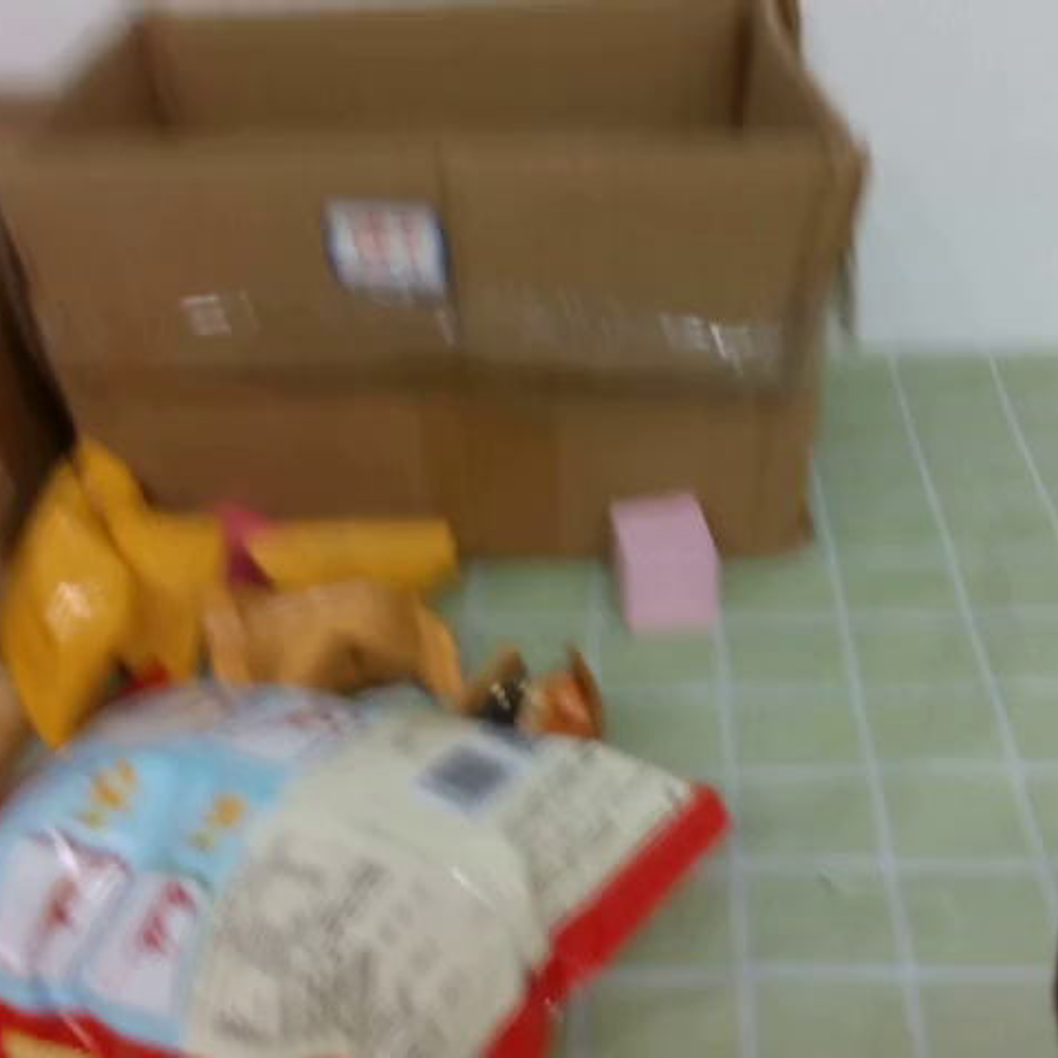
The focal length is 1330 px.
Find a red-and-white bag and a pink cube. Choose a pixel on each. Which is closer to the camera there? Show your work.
Red-and-white bag: pixel (287, 884), depth ~ 35.4 cm
Pink cube: pixel (664, 563), depth ~ 51.3 cm
Depths: 35.4 < 51.3
Closer to the camera: red-and-white bag
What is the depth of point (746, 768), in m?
0.470
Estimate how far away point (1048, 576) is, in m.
0.553
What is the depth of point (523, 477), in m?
0.529
